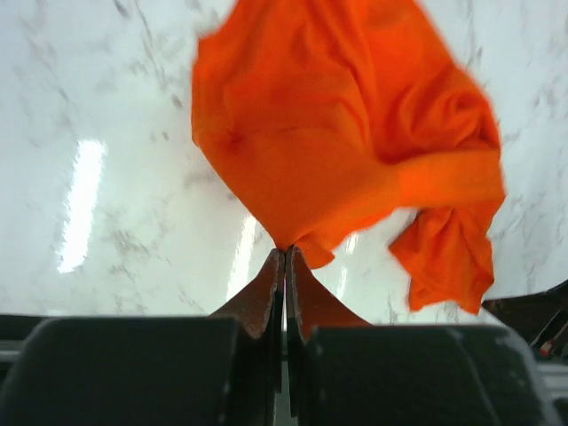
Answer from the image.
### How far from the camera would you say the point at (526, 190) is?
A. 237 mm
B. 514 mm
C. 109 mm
B

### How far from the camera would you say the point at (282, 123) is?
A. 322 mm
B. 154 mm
A

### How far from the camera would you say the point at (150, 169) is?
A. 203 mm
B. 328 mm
B

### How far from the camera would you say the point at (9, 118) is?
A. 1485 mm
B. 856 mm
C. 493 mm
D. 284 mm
D

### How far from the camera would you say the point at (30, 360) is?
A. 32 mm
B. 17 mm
A

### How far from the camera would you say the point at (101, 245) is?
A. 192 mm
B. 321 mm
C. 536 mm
B

